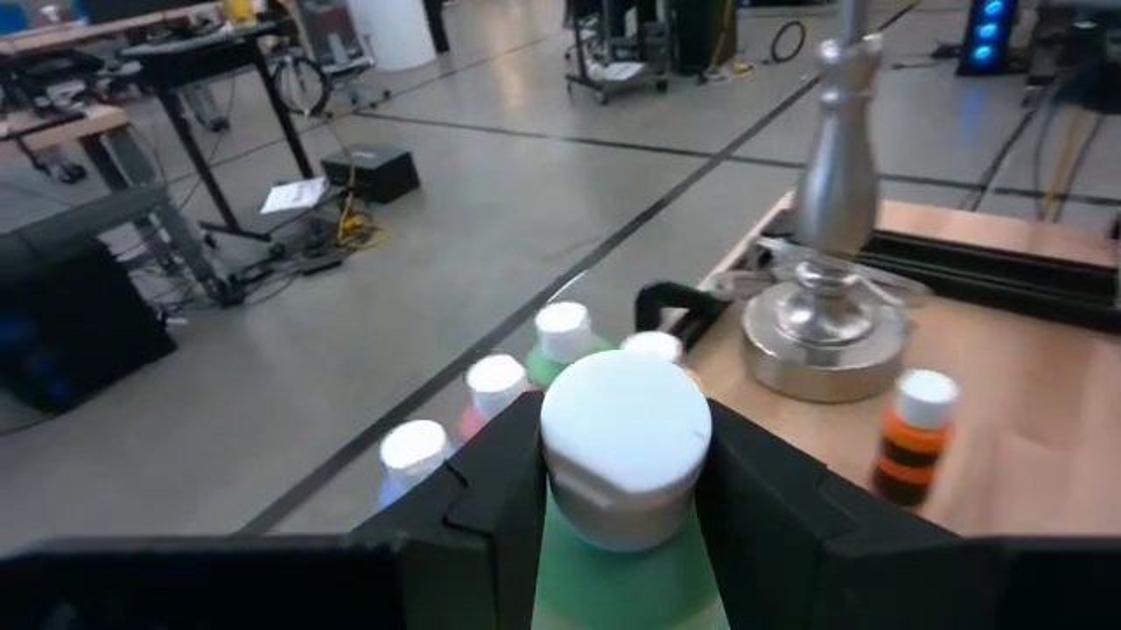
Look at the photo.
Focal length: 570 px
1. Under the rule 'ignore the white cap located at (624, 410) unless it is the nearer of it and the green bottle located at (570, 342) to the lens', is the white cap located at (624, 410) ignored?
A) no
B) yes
A)
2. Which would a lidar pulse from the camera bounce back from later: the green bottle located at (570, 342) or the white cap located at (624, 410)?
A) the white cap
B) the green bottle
B)
